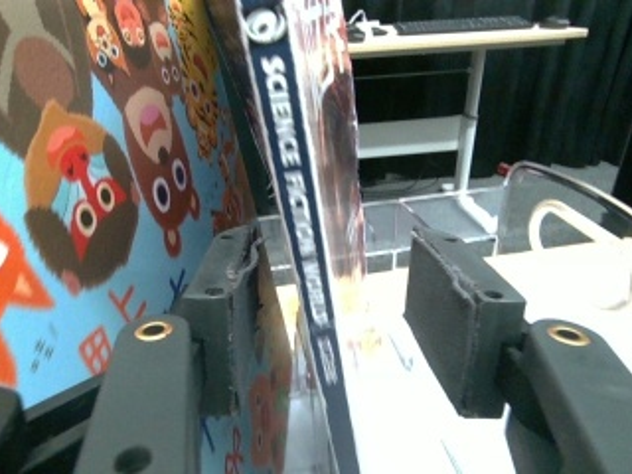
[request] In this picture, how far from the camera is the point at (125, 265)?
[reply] About 11.2 cm.
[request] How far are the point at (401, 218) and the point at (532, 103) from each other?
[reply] About 217.6 cm.
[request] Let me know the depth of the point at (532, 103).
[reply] About 212.3 cm.
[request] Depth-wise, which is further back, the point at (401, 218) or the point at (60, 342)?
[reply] The point at (401, 218).
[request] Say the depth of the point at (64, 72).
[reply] About 9.5 cm.
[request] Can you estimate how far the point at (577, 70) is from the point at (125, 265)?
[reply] About 251.0 cm.
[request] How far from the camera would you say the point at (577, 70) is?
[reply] About 210.3 cm.
